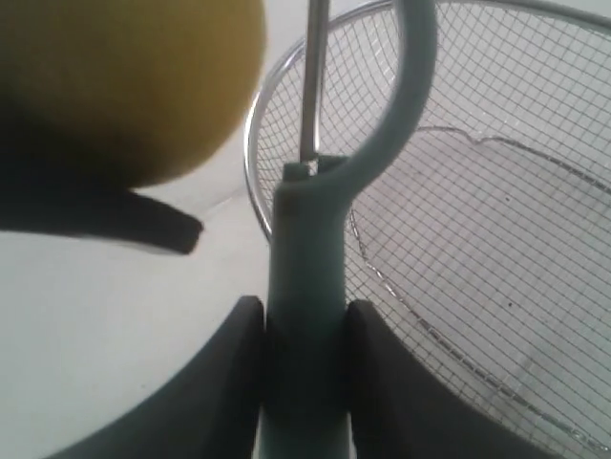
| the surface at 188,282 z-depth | 26.7cm |
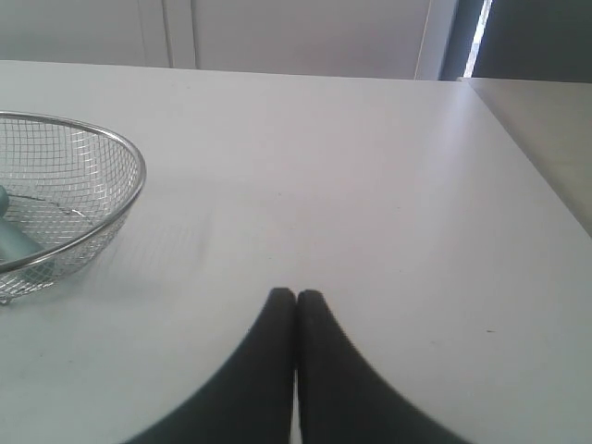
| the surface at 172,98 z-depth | 61.2cm |
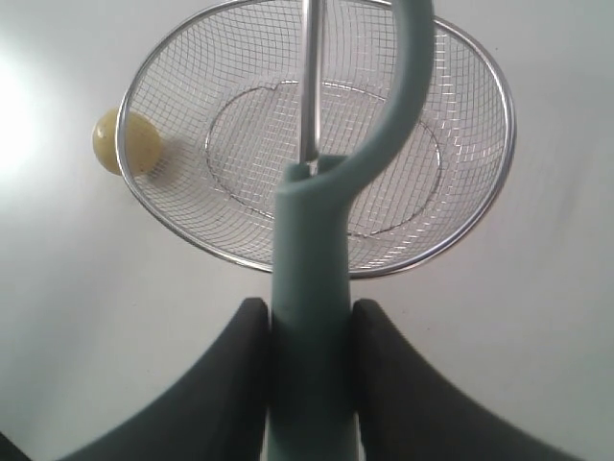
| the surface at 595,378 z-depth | 28.1cm |
